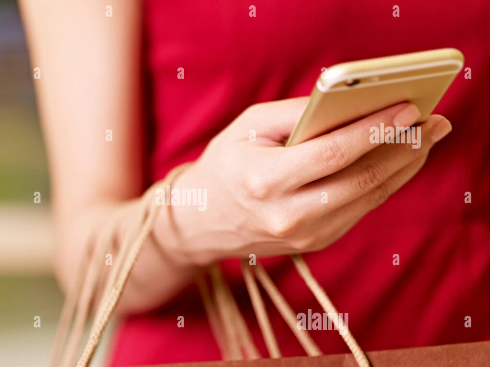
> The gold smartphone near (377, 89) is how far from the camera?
Roughly 355 millimetres.
